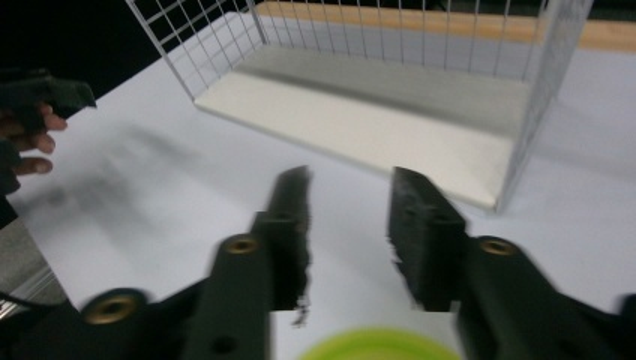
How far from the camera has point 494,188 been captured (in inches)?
9.76

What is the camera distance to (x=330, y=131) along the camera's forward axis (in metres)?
0.34

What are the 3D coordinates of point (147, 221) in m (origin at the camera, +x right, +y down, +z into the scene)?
(-0.176, 0.043, 0.337)

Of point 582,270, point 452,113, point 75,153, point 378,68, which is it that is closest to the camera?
point 582,270

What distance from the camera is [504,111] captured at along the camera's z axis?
0.29m

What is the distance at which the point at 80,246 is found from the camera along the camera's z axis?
336 millimetres

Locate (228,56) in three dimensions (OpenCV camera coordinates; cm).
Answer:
(-14.7, -20.4, 53.8)

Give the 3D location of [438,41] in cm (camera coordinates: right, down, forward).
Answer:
(15.4, -17.6, 41.2)

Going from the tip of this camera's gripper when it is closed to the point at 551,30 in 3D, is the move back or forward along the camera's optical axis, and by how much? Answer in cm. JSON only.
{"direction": "forward", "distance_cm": 2.9}

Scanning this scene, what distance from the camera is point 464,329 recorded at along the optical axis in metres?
0.07

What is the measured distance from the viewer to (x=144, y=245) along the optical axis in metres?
0.32

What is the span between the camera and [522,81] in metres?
0.31

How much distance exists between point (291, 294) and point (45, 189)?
48.6cm

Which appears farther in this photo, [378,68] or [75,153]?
[75,153]

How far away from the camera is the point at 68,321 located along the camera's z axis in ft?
0.17

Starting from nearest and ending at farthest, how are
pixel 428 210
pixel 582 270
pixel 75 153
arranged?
pixel 428 210, pixel 582 270, pixel 75 153

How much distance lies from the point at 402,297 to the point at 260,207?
153mm

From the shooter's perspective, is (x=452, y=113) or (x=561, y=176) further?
(x=452, y=113)

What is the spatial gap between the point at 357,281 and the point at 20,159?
26.5 cm

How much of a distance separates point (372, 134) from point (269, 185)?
114 millimetres

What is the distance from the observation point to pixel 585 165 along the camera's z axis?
0.26 metres

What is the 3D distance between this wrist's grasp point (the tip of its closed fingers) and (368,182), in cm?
19.1

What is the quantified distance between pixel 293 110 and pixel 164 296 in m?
0.23

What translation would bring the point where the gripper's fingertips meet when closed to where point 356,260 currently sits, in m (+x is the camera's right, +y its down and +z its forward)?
(0.021, 0.056, 0.141)

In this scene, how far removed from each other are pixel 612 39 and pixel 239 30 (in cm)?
54.2

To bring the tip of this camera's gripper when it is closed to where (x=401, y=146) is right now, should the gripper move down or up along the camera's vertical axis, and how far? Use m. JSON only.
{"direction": "up", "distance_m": 0.037}
